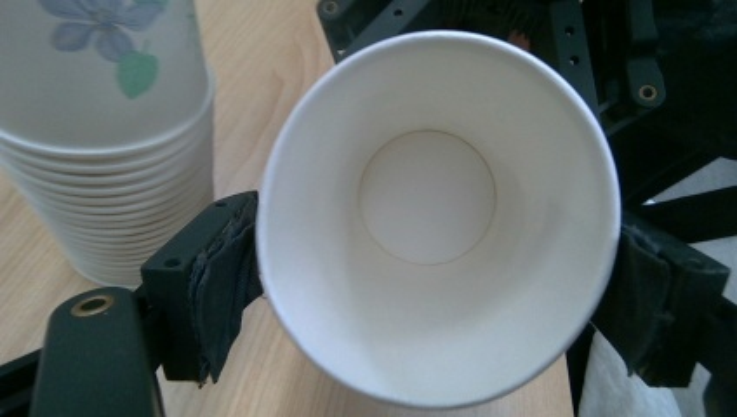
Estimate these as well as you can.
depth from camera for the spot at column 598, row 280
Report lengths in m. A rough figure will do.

Its depth is about 0.07 m.

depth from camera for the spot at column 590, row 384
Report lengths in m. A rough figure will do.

Its depth is about 0.24 m.

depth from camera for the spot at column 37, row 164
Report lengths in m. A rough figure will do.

Its depth is about 0.11 m.

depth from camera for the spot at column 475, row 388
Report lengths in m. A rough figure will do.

Its depth is about 0.08 m.

